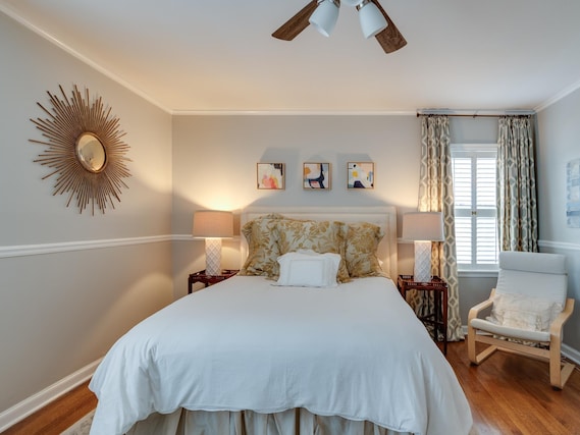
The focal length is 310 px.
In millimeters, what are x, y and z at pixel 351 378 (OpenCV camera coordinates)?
(296, 774, 1468)

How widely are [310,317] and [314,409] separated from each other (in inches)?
17.9

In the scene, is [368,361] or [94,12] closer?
[368,361]

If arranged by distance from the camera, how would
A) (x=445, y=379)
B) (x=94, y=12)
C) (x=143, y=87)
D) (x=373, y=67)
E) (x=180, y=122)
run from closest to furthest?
1. (x=445, y=379)
2. (x=94, y=12)
3. (x=373, y=67)
4. (x=143, y=87)
5. (x=180, y=122)

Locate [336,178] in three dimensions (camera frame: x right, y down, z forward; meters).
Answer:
(0.57, -0.47, 3.70)

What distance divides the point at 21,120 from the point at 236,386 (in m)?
2.25

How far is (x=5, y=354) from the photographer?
2059 millimetres

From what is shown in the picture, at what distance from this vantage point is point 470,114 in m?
3.50

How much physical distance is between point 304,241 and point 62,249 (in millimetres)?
1990

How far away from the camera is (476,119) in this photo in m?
3.55

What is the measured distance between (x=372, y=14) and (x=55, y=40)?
2.36 meters

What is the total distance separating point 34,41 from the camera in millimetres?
2253

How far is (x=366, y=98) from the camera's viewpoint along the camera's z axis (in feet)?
10.8

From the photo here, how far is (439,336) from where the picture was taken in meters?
3.39

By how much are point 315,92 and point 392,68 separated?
830 millimetres

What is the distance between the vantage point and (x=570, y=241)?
9.66 feet

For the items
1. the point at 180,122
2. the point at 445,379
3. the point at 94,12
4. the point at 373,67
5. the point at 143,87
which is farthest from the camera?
the point at 180,122

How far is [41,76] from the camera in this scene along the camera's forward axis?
7.54ft

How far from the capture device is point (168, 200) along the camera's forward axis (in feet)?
12.6

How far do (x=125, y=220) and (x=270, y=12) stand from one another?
2.31 metres

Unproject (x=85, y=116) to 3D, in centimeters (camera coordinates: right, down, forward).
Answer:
(-170, -84, 263)

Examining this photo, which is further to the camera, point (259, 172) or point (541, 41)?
point (259, 172)
